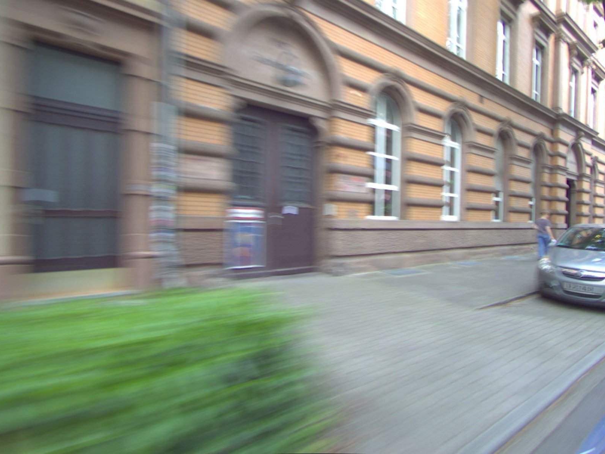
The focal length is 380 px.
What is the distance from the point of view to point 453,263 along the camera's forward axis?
10188 millimetres

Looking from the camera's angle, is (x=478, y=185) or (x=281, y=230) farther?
(x=478, y=185)

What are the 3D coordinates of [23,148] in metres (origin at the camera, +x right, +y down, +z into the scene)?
(-3.60, -0.98, 5.02)

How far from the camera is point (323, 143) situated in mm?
8208

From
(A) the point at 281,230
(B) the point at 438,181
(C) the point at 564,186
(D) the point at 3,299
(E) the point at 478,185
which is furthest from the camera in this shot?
(C) the point at 564,186

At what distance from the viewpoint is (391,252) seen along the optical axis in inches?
366

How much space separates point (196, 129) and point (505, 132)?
38.9ft

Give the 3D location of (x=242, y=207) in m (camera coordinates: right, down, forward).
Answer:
(-1.16, -0.35, 7.30)

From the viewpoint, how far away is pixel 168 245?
19.5 feet

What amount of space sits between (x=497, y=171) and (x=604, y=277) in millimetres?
7330

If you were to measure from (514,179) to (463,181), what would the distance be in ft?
10.9

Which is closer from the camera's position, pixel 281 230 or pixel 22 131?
pixel 22 131

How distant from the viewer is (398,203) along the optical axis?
9.97 meters

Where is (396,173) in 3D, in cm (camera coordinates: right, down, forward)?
(253, -139, 993)

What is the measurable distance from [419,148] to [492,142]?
4.31 meters

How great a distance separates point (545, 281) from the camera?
677 cm

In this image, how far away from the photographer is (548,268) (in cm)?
675

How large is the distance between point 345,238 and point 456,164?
19.5 ft

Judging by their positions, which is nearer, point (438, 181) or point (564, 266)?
point (564, 266)

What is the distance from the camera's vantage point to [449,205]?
1170cm

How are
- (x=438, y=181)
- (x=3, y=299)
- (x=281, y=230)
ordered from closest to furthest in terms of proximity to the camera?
(x=3, y=299) < (x=281, y=230) < (x=438, y=181)

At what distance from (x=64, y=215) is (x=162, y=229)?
4.12 ft

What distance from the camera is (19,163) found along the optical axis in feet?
16.3
